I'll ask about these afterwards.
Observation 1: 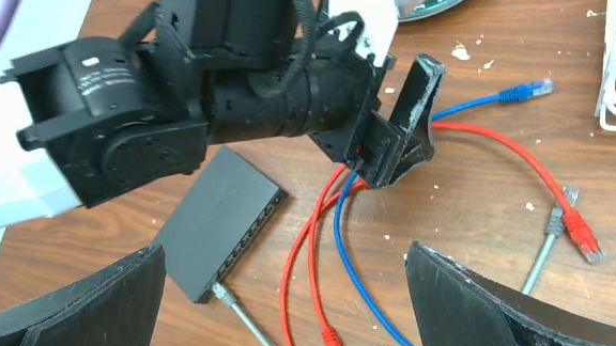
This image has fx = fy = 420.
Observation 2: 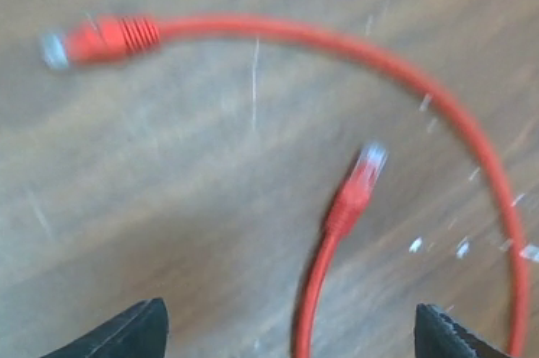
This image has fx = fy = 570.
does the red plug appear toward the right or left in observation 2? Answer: Left
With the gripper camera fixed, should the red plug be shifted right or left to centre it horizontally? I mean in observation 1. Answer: Left
